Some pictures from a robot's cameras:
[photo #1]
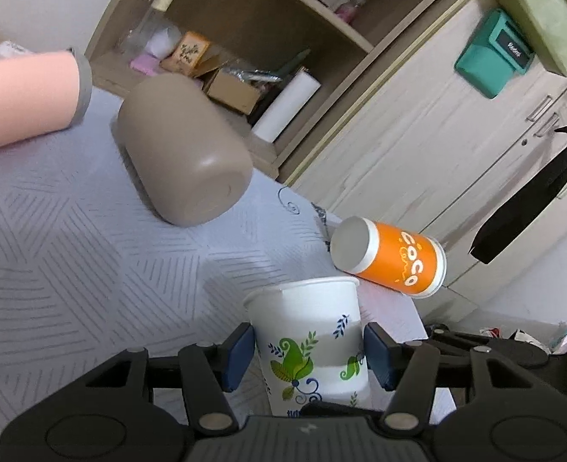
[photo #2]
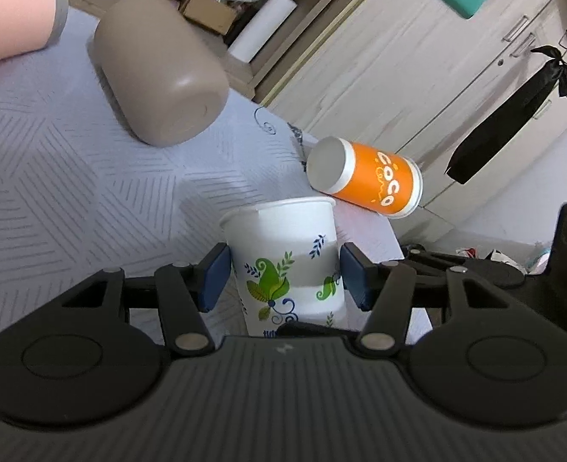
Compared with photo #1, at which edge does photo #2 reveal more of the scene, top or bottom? bottom
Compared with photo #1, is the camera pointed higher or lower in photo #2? lower
